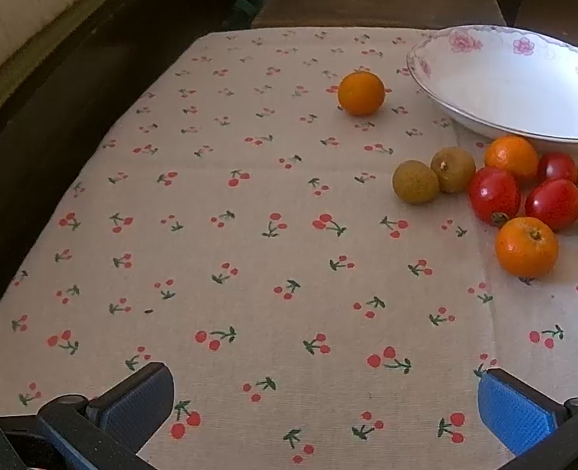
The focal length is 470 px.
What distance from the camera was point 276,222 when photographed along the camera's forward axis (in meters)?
0.265

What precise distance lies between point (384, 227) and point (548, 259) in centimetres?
9.1

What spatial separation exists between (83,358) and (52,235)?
96mm

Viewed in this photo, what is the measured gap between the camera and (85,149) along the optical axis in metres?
0.347

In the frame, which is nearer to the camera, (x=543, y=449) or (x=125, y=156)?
(x=543, y=449)

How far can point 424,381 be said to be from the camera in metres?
0.194

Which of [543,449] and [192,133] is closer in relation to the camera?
[543,449]

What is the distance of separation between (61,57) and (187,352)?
0.861ft

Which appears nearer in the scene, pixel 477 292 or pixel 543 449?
pixel 543 449

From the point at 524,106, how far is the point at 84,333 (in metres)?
0.337

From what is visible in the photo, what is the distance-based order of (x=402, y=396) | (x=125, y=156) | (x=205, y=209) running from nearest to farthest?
1. (x=402, y=396)
2. (x=205, y=209)
3. (x=125, y=156)

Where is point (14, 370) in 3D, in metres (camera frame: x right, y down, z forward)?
(-0.142, 0.066, 0.207)

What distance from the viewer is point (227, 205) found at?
278 millimetres

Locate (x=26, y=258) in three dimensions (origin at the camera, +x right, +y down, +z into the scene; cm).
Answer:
(-16.2, 1.2, 26.0)

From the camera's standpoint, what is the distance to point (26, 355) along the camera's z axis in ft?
0.697

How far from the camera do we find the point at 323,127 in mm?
328

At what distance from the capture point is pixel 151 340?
0.714 ft

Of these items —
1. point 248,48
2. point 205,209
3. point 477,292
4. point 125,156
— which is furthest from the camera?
point 248,48

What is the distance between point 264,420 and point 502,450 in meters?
0.101

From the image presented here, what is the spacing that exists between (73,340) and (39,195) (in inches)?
5.21

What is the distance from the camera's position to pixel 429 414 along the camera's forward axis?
183 millimetres

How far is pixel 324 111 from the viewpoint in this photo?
0.344 metres

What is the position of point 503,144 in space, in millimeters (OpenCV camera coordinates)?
(126, -55, 258)
